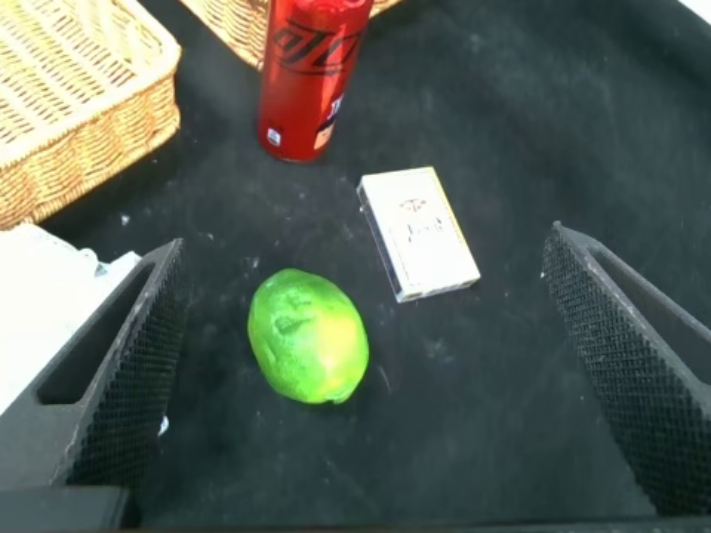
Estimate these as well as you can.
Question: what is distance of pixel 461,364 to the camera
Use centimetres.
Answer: ~34 centimeters

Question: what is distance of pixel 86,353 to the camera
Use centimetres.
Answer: ~8 centimeters

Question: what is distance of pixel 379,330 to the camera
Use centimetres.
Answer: ~33 centimeters

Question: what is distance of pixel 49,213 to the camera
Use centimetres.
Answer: ~29 centimeters

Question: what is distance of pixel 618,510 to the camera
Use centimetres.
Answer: ~32 centimeters

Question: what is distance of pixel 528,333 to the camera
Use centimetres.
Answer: ~36 centimeters

